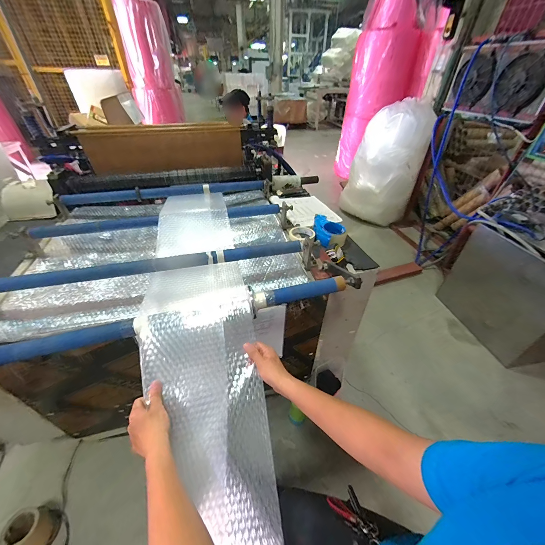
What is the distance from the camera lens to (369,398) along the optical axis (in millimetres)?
1219

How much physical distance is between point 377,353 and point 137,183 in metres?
1.644

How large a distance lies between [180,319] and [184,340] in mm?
45

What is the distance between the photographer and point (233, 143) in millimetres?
1259

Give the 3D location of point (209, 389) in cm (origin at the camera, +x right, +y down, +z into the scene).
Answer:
(-12.5, 23.2, 49.5)

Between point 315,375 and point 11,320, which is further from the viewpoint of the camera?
point 315,375

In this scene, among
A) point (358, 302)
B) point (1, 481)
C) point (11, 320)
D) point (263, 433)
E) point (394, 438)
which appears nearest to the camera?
point (394, 438)

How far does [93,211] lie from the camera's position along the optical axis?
42.38 inches

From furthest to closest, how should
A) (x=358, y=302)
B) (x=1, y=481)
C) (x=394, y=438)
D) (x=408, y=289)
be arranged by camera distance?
(x=408, y=289)
(x=1, y=481)
(x=358, y=302)
(x=394, y=438)

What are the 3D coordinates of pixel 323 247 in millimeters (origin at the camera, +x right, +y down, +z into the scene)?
(178, -89, 869)

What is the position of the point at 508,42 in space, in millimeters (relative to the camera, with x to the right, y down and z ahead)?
(1326, -1293, 1398)

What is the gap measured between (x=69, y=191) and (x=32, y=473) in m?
1.167

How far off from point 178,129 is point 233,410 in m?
1.251

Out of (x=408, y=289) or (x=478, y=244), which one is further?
(x=408, y=289)

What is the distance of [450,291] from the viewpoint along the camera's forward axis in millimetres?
1746

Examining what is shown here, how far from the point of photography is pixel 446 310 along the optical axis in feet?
5.480

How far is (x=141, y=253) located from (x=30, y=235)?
327 millimetres

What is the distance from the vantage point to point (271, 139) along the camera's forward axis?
1.279 metres

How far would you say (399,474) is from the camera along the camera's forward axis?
33.4 cm

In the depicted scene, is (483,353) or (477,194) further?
(477,194)

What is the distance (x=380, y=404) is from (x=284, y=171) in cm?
131.5

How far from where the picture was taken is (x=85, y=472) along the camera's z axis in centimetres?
96.6

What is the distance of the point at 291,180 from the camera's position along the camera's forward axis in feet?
4.231
